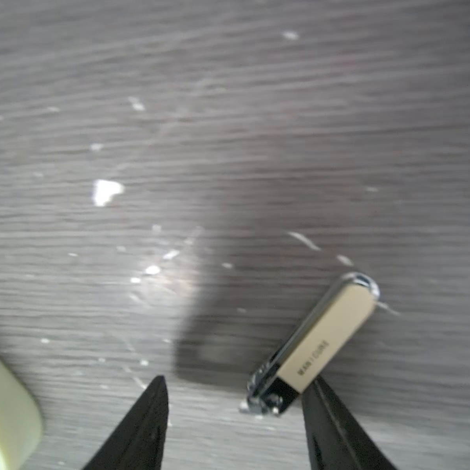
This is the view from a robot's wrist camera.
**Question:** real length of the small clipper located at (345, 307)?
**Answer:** around 6.3 cm

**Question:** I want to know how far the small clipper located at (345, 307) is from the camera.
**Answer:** around 8.1 cm

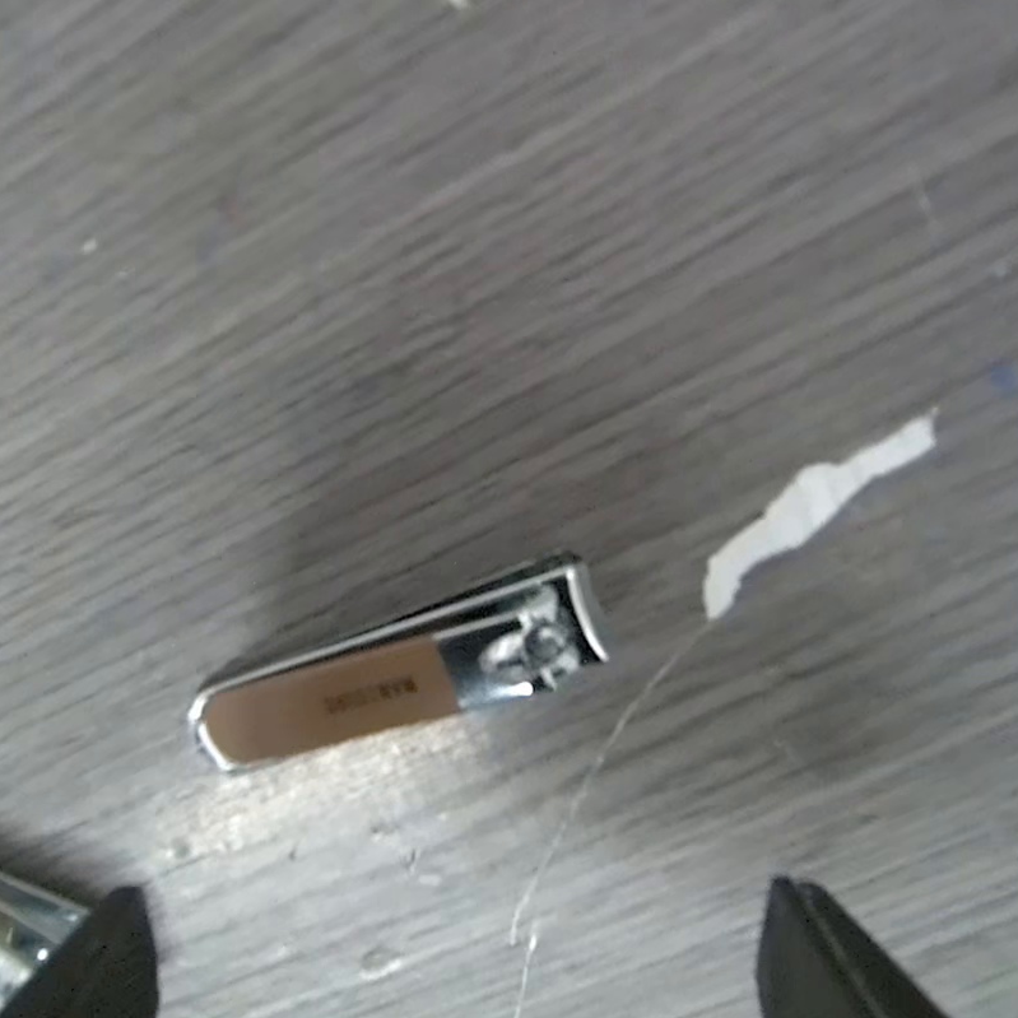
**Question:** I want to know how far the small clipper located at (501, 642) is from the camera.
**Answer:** around 10.4 cm

